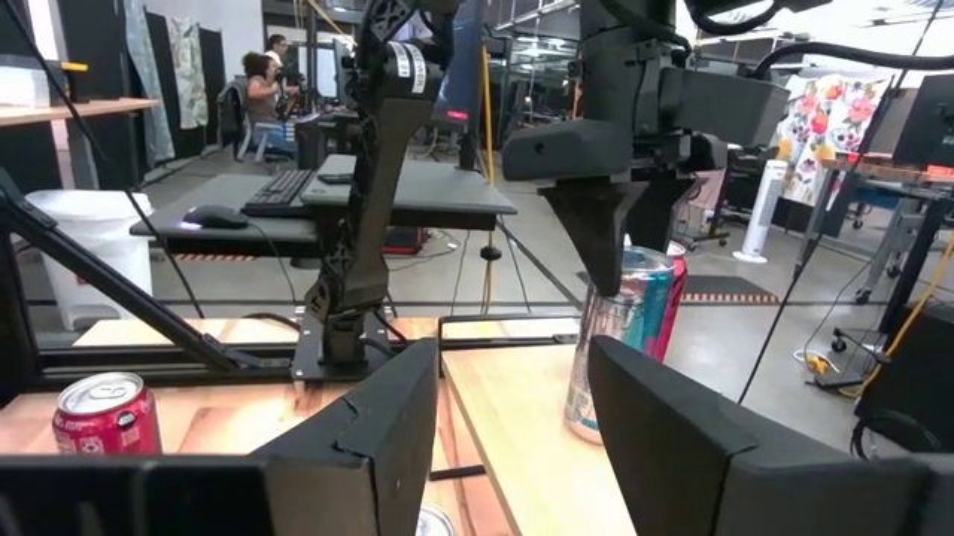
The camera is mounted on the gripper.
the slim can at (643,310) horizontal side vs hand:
Right.
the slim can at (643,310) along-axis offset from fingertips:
19 centimeters.
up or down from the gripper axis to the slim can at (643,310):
Down.
